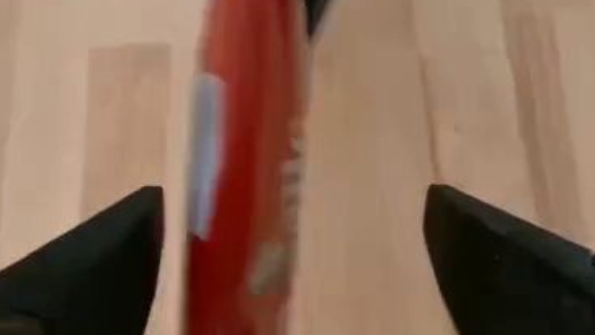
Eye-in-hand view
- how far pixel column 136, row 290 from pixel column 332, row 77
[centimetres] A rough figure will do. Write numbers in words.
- Twenty-two centimetres
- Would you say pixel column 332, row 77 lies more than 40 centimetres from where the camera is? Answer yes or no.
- No
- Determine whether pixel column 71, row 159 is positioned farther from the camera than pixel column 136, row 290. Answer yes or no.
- Yes
